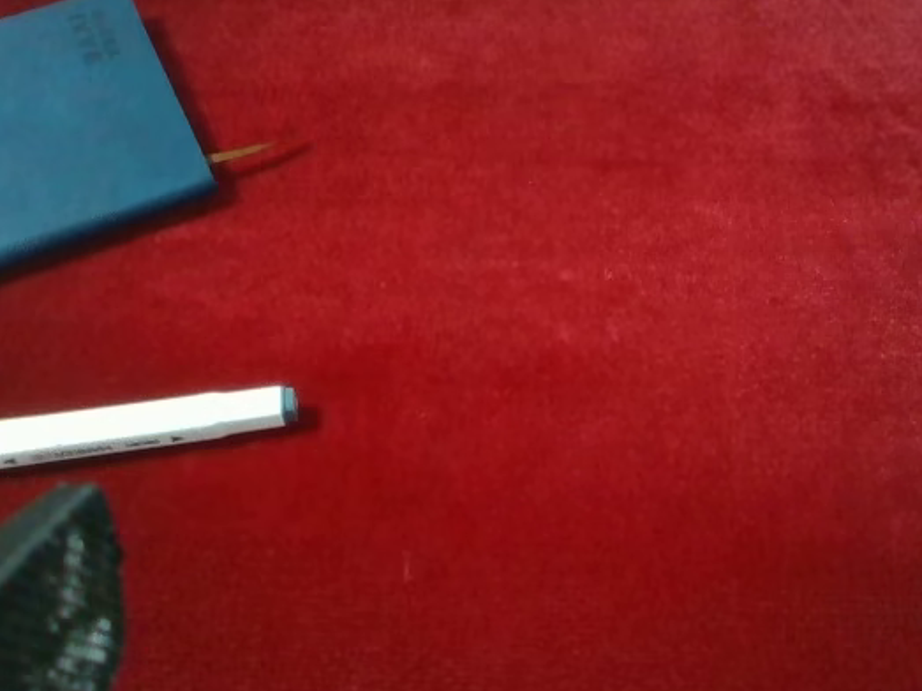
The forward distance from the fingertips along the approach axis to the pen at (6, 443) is 25 cm.
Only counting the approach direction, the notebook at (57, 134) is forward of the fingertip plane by 40 cm.
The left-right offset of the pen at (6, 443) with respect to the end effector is 18 cm left.
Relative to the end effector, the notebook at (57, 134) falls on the left.
